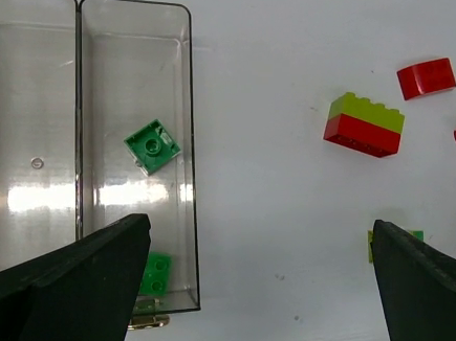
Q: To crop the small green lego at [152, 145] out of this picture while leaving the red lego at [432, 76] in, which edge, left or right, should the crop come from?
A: Left
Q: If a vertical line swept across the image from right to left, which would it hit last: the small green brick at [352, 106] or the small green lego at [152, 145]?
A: The small green lego
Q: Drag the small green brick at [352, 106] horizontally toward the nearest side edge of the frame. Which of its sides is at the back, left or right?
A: Left
